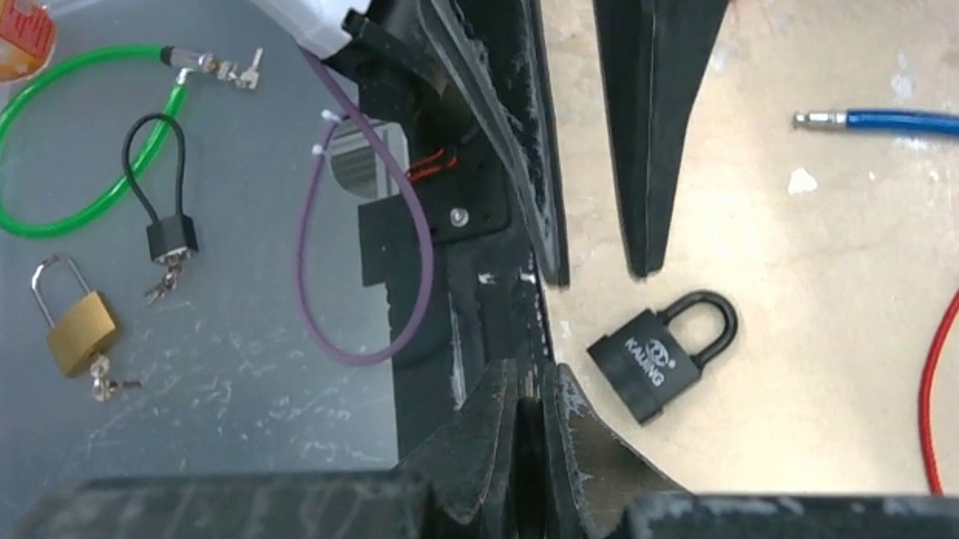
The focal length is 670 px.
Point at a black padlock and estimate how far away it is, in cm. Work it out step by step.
Position in the image: (650, 369)
Opposite edges: (613, 388), (730, 304)
Apparent span = √((730 - 613)² + (388 - 304)²) = 144 px
True span ≈ 8.8 cm
Distance from the camera = focal length · true span / apparent span = 670 · 8.8 / 144 = 40.9 cm
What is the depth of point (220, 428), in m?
0.484
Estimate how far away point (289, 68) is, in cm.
57.1
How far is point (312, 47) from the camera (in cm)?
37.8
